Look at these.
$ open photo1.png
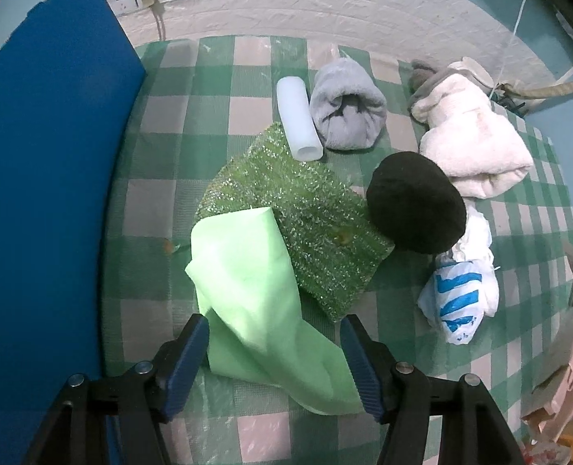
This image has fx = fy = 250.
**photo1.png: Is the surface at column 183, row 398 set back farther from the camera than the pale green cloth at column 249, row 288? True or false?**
false

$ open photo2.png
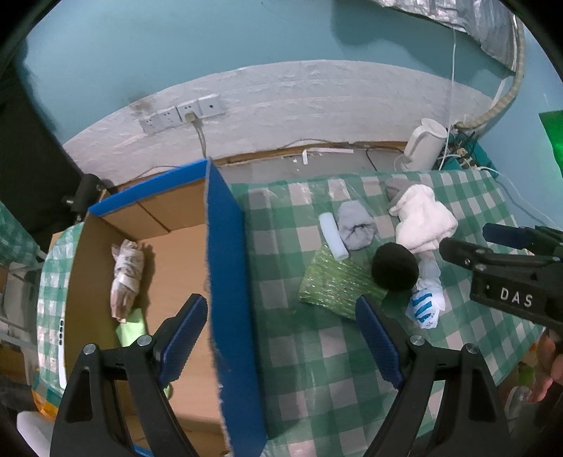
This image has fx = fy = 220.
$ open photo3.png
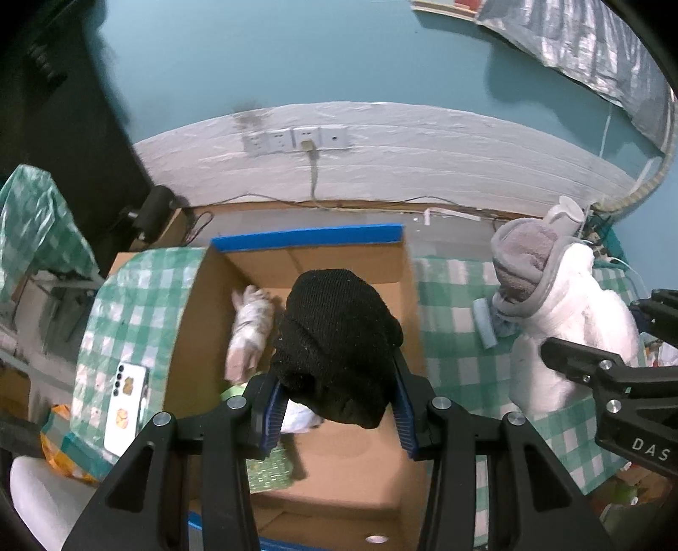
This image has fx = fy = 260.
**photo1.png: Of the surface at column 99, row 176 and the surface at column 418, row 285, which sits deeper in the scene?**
the surface at column 418, row 285

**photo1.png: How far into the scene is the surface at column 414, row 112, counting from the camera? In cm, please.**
approx. 16.7 centimetres

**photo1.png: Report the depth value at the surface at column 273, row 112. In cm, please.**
approx. 16.0 centimetres

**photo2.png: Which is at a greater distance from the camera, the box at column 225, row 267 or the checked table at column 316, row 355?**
the checked table

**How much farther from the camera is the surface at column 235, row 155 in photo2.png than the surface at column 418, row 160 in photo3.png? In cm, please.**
13.3 centimetres

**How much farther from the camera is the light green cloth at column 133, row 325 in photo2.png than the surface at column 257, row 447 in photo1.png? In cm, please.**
12.9 centimetres

